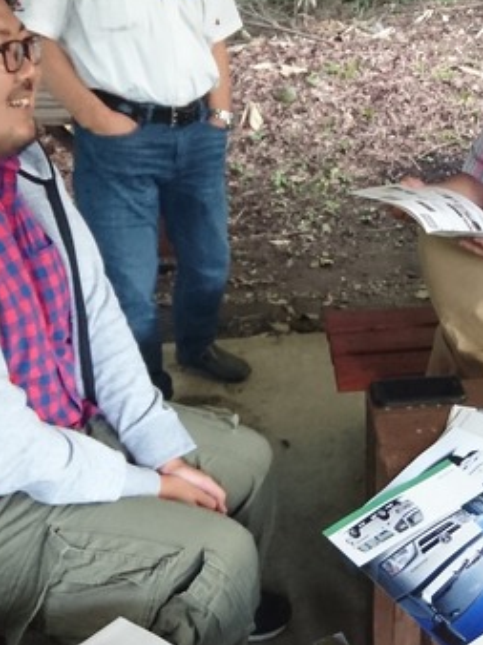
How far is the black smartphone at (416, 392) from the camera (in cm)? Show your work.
Opposite edges: (367, 394), (464, 389)
Actual span across the line of sight ≈ 18.6 cm
Span in the image = √((464 − 367)² + (394 − 389)²) = 97 px
Focal length ≈ 860 px
Distance = focal length × actual span ÷ span in the image = 860 × 18.6 ÷ 97 = 164.9 cm
